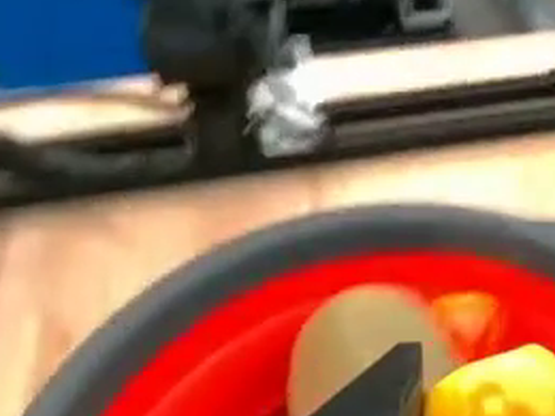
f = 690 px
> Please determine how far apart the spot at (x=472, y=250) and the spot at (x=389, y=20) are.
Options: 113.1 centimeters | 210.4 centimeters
210.4 centimeters
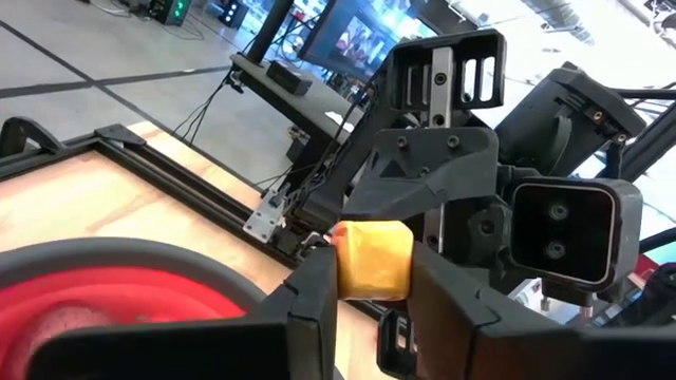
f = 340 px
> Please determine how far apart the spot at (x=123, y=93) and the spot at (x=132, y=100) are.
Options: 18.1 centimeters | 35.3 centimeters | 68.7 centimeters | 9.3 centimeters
9.3 centimeters
